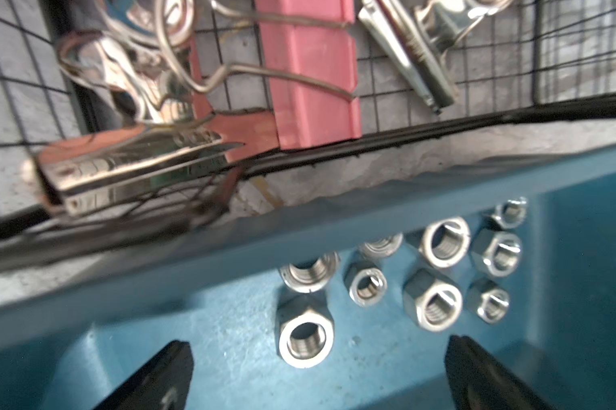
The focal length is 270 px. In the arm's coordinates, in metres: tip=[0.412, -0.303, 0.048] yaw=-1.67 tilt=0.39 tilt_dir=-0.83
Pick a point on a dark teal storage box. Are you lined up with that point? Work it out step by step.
Dark teal storage box: at (604, 335)
Spot straight below the gripper: (307, 314)
Offset right in the image: about 0.128 m
Offset up in the image: about -0.013 m
Image right, in the arm's axes = (cos(yaw), sin(yaw)) = (cos(-1.67), sin(-1.67)) = (-0.099, -0.995)
Image up, in the arm's axes = (-sin(yaw), cos(yaw)) = (0.995, -0.099)
Move = offset right * image right + offset up * image up = 0.128 * (-0.099, -0.995) + (-0.013) * (0.995, -0.099) = (-0.026, -0.126) m
New position = tip + move = (0.412, -0.303) + (-0.026, -0.126) = (0.386, -0.429) m
Distance to move = sqrt((-0.026)^2 + (-0.126)^2) = 0.129 m
Lined up (within 0.02 m)? 0.129 >= 0.02, so no
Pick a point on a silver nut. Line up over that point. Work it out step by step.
Silver nut: at (496, 247)
Spot straight below the gripper: (307, 314)
Offset right in the image: about 0.097 m
Offset up in the image: about 0.017 m
Image right, in the arm's axes = (cos(yaw), sin(yaw)) = (cos(-1.67), sin(-1.67)) = (-0.099, -0.995)
Image up, in the arm's axes = (-sin(yaw), cos(yaw)) = (0.995, -0.099)
Move = offset right * image right + offset up * image up = 0.097 * (-0.099, -0.995) + 0.017 * (0.995, -0.099) = (0.007, -0.098) m
New position = tip + move = (0.412, -0.303) + (0.007, -0.098) = (0.419, -0.401) m
Distance to move = sqrt(0.007^2 + (-0.098)^2) = 0.098 m
Lined up to begin with (within 0.02 m)? 0.098 >= 0.02, so no
